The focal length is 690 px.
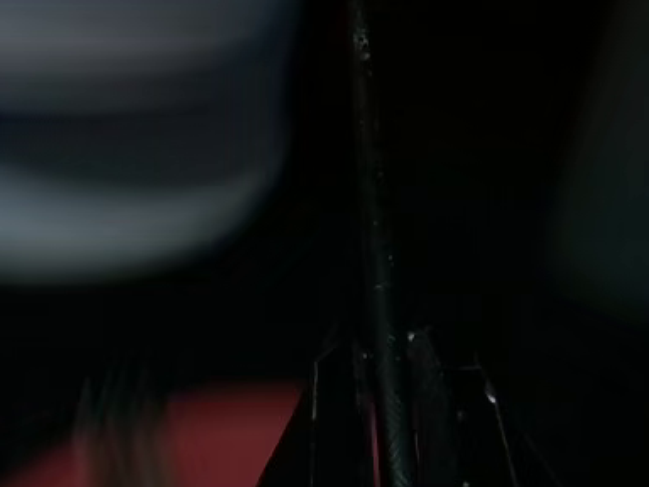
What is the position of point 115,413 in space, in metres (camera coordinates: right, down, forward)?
(-0.068, 0.056, 0.223)

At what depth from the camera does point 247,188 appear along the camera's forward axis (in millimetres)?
335

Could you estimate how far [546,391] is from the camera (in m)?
0.275

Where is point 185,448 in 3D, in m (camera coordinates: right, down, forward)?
(-0.043, 0.063, 0.208)

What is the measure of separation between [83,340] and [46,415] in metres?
0.039

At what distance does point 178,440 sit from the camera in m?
0.211

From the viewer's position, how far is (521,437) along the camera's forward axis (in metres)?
0.076

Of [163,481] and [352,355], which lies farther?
[163,481]

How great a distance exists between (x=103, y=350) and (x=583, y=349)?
201 millimetres

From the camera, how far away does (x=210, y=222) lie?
32.5 cm

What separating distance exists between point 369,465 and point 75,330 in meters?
0.212

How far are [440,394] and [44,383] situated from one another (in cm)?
19.3

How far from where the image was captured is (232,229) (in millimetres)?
327

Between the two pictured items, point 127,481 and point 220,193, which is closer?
point 127,481

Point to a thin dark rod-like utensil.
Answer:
[369,200]

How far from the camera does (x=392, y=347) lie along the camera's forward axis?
3.90 inches

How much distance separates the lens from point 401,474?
0.081 meters

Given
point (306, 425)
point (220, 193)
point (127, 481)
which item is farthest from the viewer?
point (220, 193)
